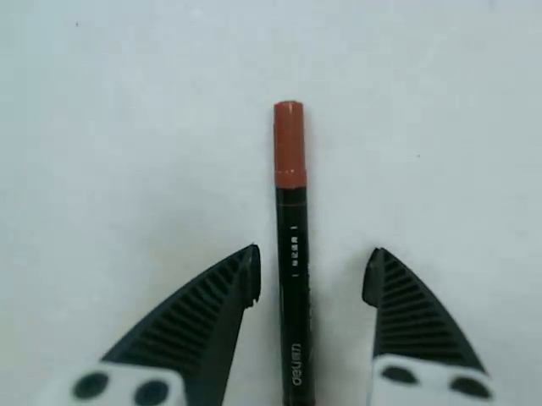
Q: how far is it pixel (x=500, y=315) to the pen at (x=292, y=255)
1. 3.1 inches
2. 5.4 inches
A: 1
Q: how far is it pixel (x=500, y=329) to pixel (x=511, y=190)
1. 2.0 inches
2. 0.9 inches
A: 1
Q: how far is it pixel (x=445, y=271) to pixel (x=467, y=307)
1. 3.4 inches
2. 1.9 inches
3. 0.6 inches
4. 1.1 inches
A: 3
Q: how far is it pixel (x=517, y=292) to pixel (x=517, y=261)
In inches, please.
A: 0.4 inches
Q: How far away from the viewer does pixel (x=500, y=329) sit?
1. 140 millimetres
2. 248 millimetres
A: 1
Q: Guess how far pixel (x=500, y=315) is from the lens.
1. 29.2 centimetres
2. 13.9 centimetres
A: 2
